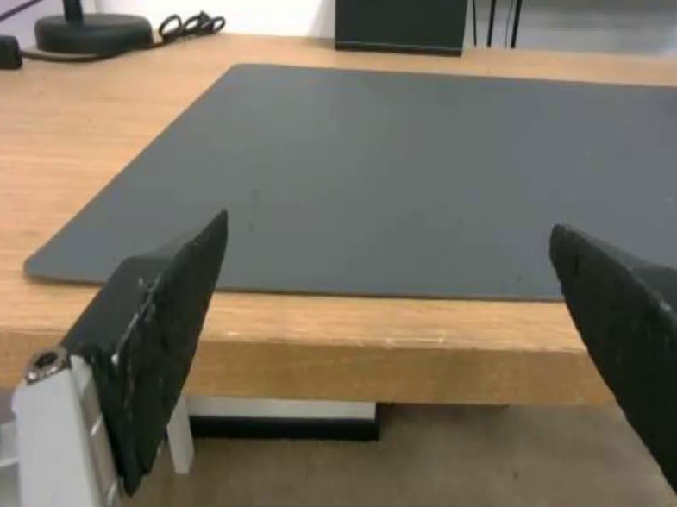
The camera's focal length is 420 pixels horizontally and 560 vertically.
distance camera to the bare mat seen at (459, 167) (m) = 0.277
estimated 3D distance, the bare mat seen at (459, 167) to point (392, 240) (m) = 0.096
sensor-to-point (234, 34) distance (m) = 0.735
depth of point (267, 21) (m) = 0.747
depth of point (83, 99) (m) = 0.390
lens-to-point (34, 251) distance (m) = 0.196
